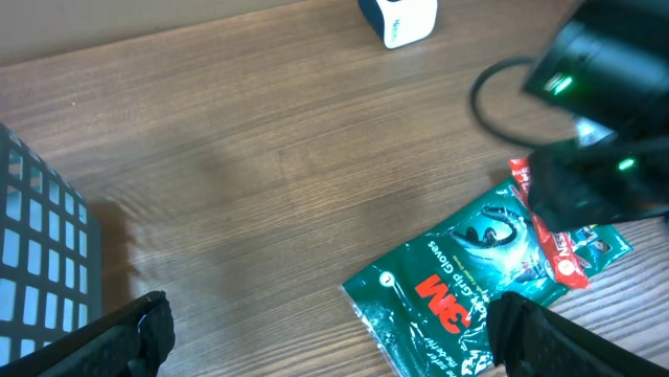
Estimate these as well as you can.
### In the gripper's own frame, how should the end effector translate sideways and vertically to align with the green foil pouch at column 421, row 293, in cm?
right by 8.8, down by 17.2

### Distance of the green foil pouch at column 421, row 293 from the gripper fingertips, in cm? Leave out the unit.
27.1

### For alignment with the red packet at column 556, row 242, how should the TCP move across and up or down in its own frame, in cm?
right by 24.0, down by 13.9

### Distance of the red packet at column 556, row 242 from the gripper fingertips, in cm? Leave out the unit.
36.1

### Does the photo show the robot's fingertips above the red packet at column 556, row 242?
no

